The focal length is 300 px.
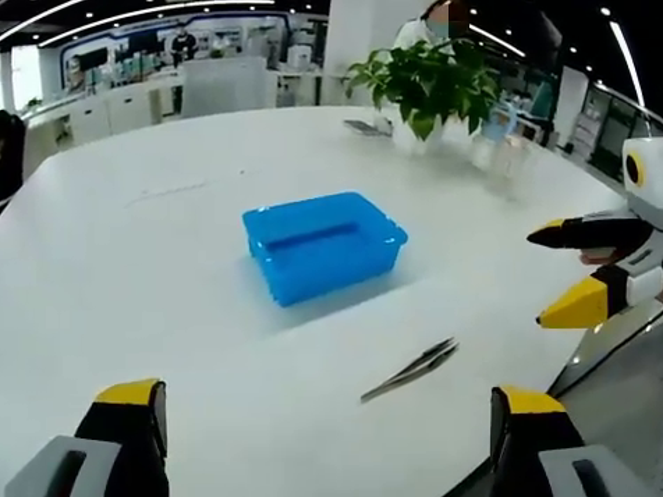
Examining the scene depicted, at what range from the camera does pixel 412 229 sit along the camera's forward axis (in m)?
0.453

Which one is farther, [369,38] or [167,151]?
[369,38]

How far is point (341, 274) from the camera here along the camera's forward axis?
0.324m

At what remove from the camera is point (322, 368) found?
0.843 feet

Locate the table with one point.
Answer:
(78, 301)

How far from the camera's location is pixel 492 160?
0.597m

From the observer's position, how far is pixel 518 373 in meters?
0.255

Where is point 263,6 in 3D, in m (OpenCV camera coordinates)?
(-1.260, -4.498, 3.969)

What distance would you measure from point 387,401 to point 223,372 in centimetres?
15.1

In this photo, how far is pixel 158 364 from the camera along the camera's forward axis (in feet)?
0.764

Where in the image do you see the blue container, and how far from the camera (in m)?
(323, 245), 0.394 m

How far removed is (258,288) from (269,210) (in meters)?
0.099

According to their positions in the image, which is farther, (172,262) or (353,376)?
(172,262)

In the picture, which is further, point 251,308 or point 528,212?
point 528,212

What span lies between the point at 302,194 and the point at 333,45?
3.377m

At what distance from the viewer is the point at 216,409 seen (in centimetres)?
21.0

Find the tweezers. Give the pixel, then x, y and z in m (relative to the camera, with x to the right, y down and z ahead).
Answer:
[410, 371], at (0.076, 0.118, 0.258)

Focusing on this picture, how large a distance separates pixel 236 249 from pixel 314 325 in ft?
0.508

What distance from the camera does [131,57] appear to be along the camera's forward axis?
3417 mm

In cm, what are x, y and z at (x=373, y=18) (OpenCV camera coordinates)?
(42.9, -230.9, 226.7)
